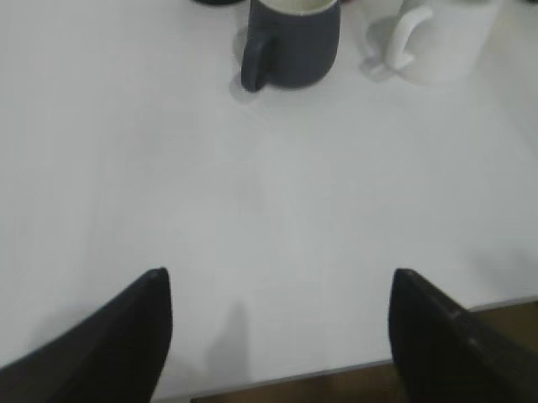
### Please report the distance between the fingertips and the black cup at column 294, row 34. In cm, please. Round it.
27cm.

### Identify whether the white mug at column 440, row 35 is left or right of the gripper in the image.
Right.

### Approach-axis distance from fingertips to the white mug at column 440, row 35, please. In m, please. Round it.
0.30m.

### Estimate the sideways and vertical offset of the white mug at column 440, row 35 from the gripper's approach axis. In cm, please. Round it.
Right 15cm; up 7cm.

